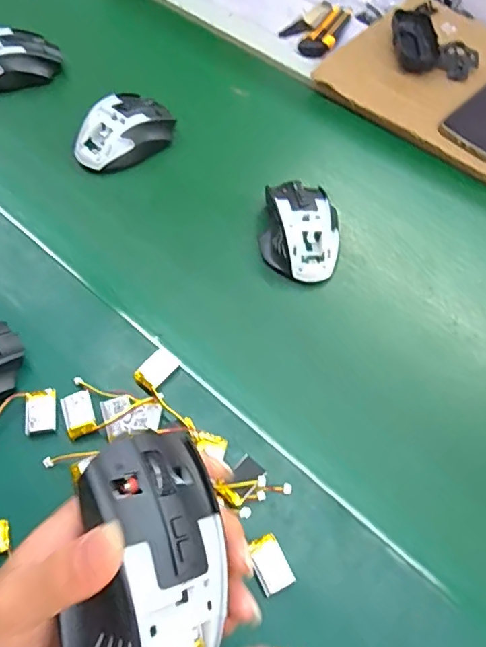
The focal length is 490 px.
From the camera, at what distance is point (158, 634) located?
0.191 meters

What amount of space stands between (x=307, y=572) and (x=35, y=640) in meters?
0.179

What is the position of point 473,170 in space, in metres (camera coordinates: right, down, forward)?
(0.263, -0.174, 0.554)

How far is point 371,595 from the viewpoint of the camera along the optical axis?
316mm

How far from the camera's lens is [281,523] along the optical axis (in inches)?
12.97

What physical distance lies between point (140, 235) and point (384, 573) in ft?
1.203

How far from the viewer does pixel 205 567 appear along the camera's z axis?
206 millimetres

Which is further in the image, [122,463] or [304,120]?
[304,120]

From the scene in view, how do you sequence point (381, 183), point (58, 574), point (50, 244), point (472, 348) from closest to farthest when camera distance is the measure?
point (58, 574), point (472, 348), point (50, 244), point (381, 183)

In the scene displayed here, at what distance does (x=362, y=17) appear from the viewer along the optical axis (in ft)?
2.373

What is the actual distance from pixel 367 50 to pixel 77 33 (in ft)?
1.727

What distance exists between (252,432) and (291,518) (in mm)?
68

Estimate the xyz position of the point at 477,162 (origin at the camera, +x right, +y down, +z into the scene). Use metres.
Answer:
(0.267, -0.184, 0.554)

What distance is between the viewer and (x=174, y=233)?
0.496 meters

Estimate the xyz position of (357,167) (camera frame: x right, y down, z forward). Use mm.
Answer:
(132, -179, 559)

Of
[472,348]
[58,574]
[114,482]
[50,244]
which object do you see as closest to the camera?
[58,574]

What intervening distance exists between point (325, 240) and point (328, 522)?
246mm

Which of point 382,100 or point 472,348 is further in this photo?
point 382,100

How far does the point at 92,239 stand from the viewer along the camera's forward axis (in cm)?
49.1

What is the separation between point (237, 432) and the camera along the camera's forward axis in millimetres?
366

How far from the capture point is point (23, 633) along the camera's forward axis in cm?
19.2

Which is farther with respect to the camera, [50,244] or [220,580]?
[50,244]

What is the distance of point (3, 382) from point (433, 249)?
41.7cm
